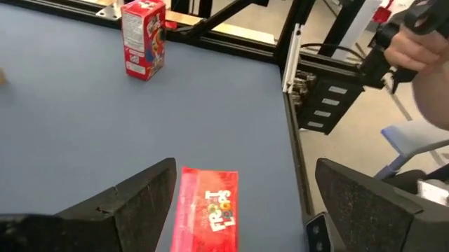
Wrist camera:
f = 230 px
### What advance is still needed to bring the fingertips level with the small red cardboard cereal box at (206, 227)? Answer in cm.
1.6 cm

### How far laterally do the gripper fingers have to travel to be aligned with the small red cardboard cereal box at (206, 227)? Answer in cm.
2.3 cm left

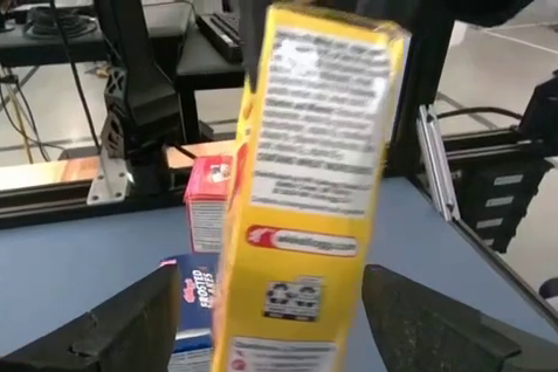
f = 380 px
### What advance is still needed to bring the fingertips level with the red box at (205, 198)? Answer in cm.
20.9 cm

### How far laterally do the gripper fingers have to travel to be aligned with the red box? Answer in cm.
3.9 cm left

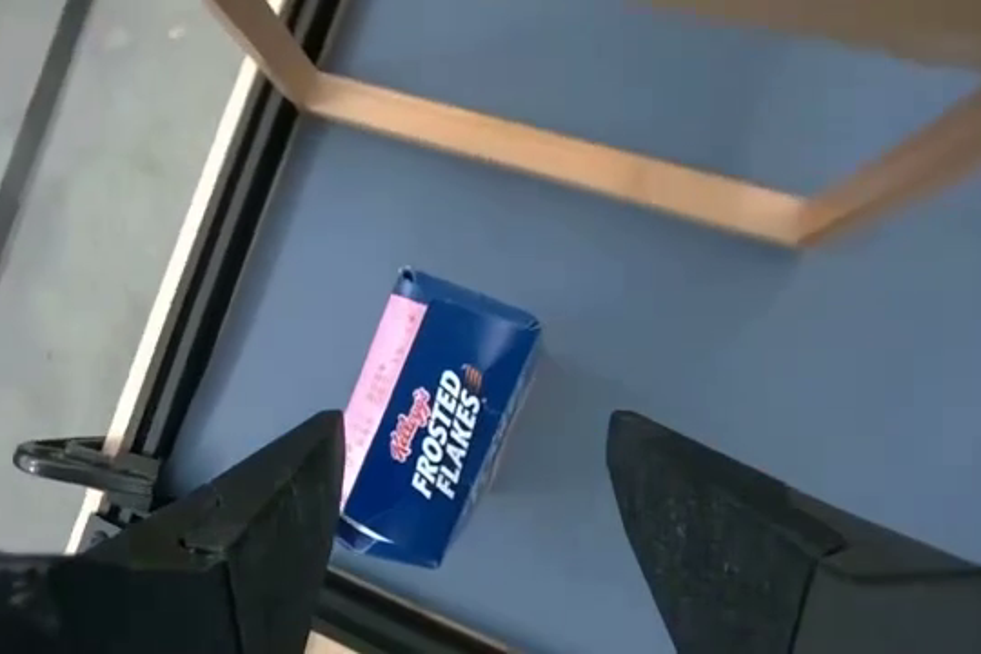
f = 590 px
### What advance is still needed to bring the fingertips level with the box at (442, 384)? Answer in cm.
4.6 cm

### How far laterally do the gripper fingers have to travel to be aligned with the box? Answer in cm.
0.6 cm left

